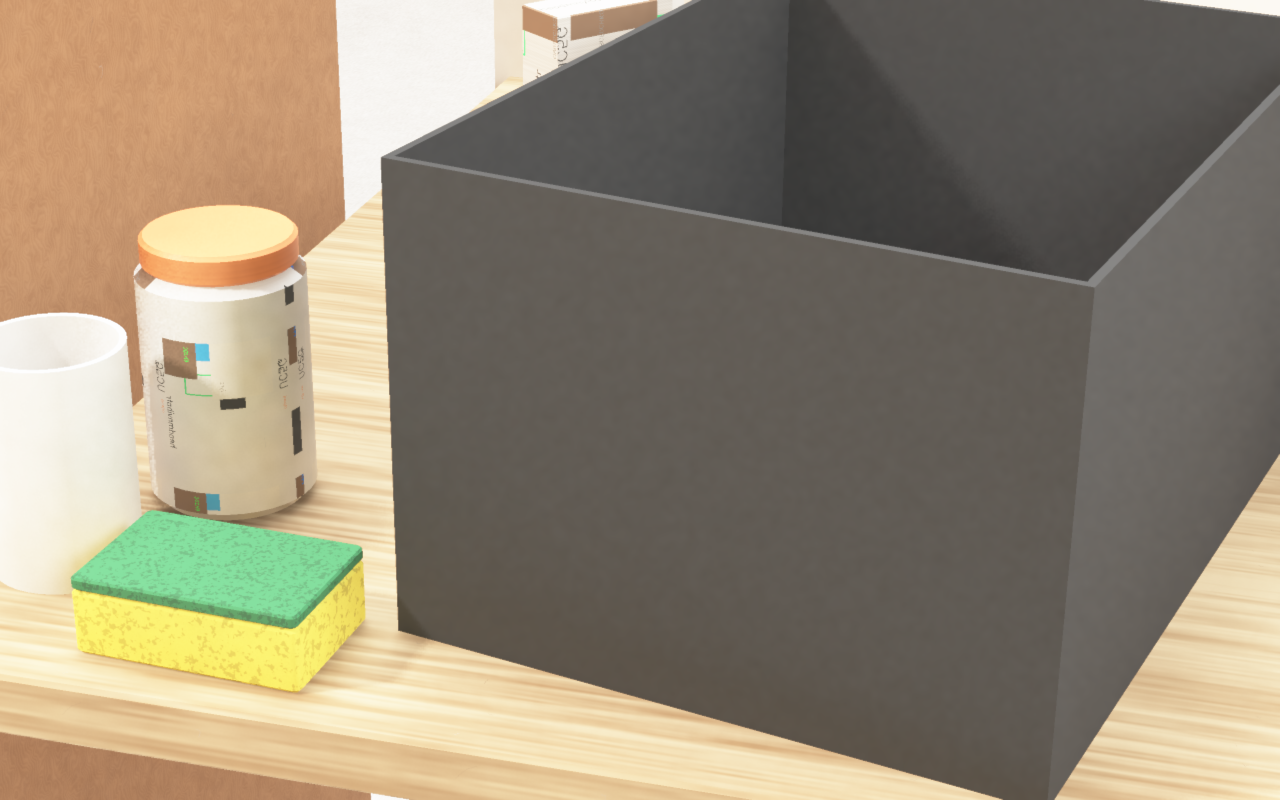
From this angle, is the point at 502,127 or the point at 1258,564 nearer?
the point at 502,127

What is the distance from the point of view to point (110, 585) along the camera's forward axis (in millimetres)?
1022

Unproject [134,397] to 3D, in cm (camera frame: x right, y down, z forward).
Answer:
(-34.1, -0.2, 161.8)

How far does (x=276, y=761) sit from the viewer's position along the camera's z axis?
100.3cm

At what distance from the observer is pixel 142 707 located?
1.011 metres

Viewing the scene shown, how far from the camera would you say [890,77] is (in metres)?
1.291

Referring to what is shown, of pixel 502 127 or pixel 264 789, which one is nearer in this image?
pixel 502 127

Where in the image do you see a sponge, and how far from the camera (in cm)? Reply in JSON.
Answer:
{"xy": [220, 600], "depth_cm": 101.0}

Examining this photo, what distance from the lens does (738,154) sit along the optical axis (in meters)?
1.283

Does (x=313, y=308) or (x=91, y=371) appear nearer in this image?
(x=91, y=371)

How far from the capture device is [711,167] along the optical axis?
1255mm

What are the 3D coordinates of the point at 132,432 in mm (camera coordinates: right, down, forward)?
(-232, 15, 1095)

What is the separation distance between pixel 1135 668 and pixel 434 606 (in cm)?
30.4

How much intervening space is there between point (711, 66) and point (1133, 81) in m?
0.216

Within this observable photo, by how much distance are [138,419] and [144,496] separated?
0.305ft

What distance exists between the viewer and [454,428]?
1.006m

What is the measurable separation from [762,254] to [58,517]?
14.43 inches

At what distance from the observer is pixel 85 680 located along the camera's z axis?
3.353ft
